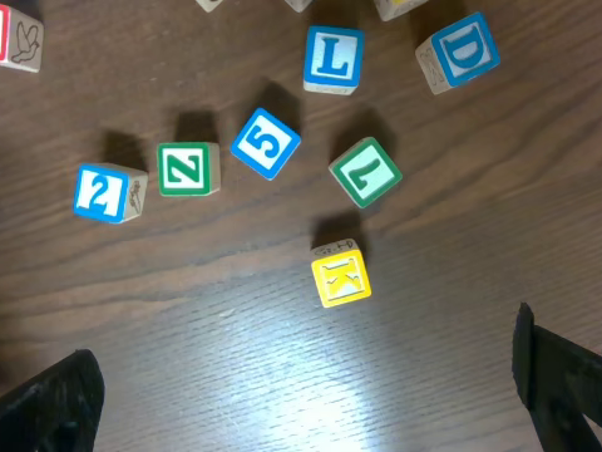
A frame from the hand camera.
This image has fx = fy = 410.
the depth at pixel x=301, y=53 in inches? Answer in JSON. Answer: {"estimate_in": 9.8}
How far apart, point to point, are pixel x=593, y=101 and pixel x=73, y=339 in inches? Answer in JSON. Answer: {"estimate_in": 14.9}
Checking: how far is pixel x=73, y=339 from my camera right now in inches? Answer in JSON. Answer: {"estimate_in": 11.0}
Camera distance of pixel x=99, y=280 in inches? Answer in JSON. Answer: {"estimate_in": 10.8}
Depth to pixel x=593, y=101, please. Answer in inches. Answer in JSON. Answer: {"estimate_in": 10.1}
Find the depth of pixel x=348, y=107. Answer in inches. Answer in JSON. Answer: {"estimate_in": 10.1}
i need the depth for pixel x=64, y=161
Answer in inches. Answer in JSON. Answer: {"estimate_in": 10.2}
How far does the camera sit from pixel x=92, y=156 in inches? Answer in JSON. Answer: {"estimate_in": 10.2}
